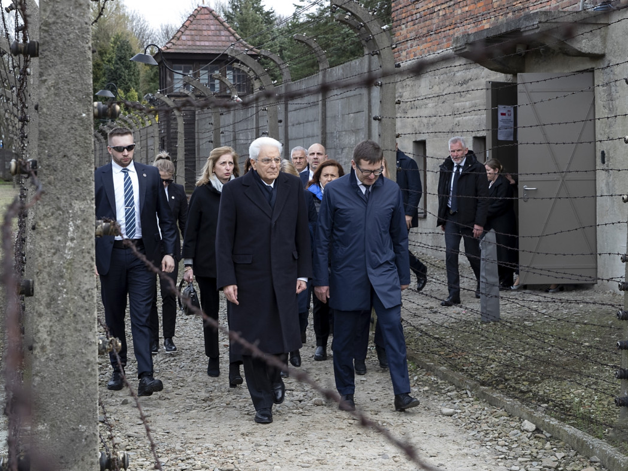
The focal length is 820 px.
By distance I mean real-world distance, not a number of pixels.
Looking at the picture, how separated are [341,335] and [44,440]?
11.7 feet

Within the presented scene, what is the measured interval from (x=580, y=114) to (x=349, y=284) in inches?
210

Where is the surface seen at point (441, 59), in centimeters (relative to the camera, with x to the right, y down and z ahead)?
(33, -46, 216)

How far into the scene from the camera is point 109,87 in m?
50.5

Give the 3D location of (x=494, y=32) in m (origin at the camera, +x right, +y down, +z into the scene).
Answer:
(2.11, -2.37, 9.62)

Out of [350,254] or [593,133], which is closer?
[350,254]

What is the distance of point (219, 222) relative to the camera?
224 inches

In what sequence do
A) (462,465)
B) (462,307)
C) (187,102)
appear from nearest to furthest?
(187,102) < (462,465) < (462,307)

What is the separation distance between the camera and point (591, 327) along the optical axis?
7.78 metres

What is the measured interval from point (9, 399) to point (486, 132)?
31.9ft

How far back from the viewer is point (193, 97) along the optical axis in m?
16.0

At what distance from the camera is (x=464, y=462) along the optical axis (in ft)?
15.4

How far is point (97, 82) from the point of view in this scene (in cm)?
5403

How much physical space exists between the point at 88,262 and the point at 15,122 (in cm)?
936

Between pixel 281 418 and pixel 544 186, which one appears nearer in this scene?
pixel 281 418

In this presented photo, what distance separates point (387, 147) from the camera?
8.06 meters

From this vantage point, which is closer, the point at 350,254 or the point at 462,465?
the point at 462,465

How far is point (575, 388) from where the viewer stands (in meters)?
5.79

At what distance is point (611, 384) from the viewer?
5688mm

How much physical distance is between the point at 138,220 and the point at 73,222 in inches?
152

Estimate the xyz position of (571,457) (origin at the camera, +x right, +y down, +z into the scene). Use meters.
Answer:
(1.45, 1.25, 4.65)

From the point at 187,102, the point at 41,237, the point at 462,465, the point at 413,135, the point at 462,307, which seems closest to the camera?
the point at 41,237

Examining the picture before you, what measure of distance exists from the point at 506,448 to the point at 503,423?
0.40 metres
